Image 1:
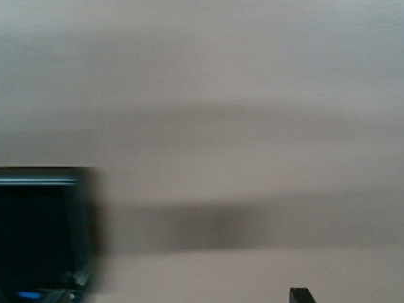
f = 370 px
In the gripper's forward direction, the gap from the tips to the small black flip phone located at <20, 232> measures 4.0 cm.
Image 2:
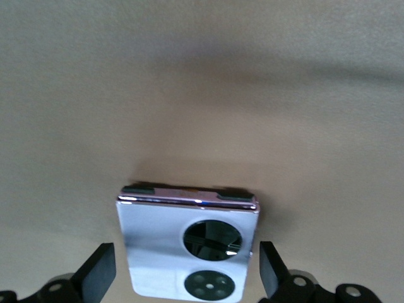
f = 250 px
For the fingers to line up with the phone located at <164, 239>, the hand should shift 1.2 cm to the left.
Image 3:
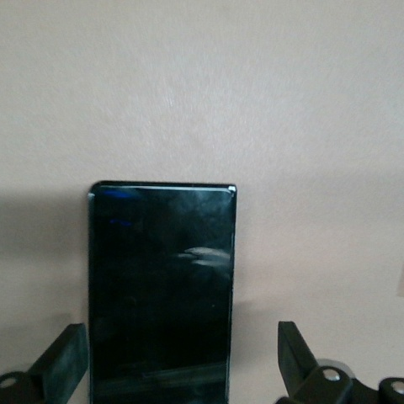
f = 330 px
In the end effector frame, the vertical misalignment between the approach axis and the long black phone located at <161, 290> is 2.1 cm up.
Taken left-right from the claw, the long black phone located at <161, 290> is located 1.0 cm to the left.
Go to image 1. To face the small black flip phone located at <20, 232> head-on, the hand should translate 9.1 cm to the left and 1.7 cm up.
